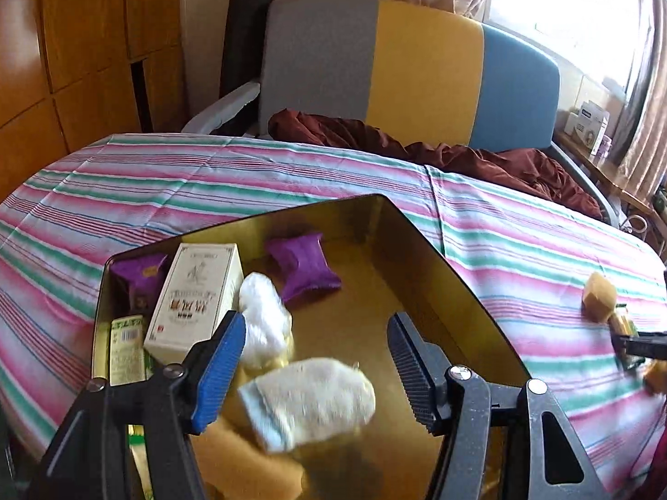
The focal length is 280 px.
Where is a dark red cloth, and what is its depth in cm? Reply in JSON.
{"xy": [522, 169], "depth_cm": 52.0}
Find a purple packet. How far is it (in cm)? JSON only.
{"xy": [300, 256], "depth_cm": 23.7}
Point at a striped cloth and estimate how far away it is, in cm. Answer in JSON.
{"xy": [527, 254], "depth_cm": 30.0}
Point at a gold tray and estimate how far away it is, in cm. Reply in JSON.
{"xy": [389, 269], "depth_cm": 27.1}
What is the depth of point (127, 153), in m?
0.453
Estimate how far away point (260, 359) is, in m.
0.182
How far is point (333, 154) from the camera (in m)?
0.441
